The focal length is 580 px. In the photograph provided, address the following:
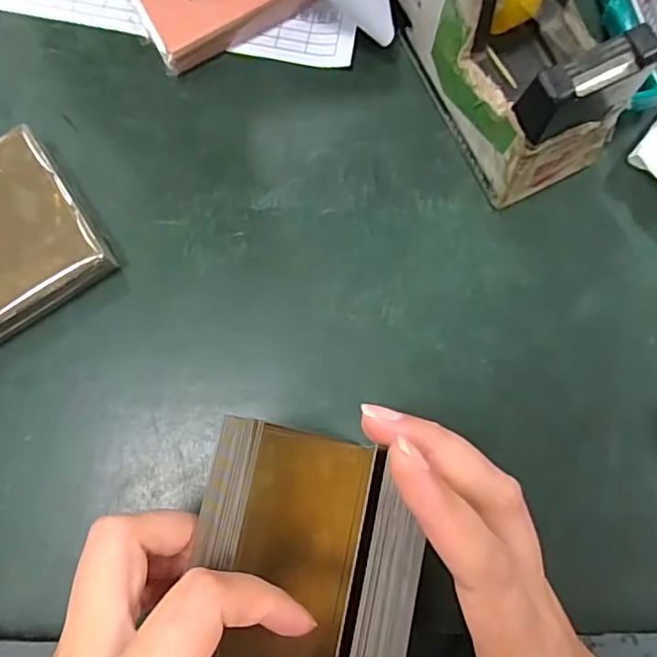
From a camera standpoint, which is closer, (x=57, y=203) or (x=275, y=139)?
(x=57, y=203)

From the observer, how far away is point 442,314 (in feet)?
0.946

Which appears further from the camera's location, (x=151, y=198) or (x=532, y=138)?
(x=151, y=198)

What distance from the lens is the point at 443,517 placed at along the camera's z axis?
16.5 centimetres

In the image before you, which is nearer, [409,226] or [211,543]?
[211,543]

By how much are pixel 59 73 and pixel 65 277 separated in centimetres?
12.2

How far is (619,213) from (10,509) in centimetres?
32.8

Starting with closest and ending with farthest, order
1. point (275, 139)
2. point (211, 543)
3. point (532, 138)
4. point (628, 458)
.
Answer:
1. point (211, 543)
2. point (532, 138)
3. point (628, 458)
4. point (275, 139)

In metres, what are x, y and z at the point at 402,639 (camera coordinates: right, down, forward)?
(0.023, 0.099, 0.180)

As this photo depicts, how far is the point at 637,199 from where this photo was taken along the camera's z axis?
303 millimetres

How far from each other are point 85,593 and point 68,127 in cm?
23.7

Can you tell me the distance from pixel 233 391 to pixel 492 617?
0.515ft

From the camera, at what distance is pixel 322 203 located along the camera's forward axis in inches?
11.65

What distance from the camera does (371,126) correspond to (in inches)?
12.03

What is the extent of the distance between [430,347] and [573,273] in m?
0.078

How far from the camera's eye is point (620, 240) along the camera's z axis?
0.296 metres

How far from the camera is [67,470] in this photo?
269 millimetres

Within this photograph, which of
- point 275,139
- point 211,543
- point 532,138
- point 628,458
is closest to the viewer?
point 211,543

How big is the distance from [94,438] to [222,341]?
78 mm

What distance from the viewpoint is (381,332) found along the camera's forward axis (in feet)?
0.941

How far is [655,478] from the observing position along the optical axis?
273mm

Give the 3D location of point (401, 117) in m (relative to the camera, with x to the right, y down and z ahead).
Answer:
(0.036, -0.106, 0.307)

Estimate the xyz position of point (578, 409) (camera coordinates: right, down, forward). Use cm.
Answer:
(11.7, 3.9, 27.9)
